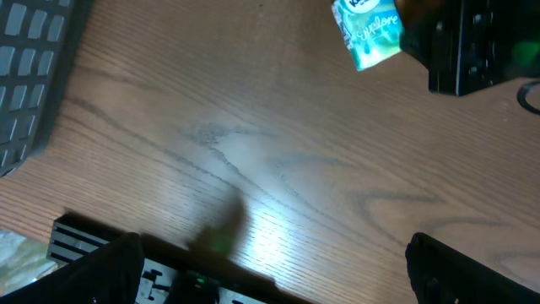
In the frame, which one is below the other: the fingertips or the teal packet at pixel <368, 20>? The fingertips
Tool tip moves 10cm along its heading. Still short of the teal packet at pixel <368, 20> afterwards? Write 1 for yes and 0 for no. 1
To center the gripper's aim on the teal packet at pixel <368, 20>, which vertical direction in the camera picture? Up
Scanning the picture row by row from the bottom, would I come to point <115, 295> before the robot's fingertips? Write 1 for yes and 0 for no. 1
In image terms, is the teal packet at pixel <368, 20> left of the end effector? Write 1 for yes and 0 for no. 0
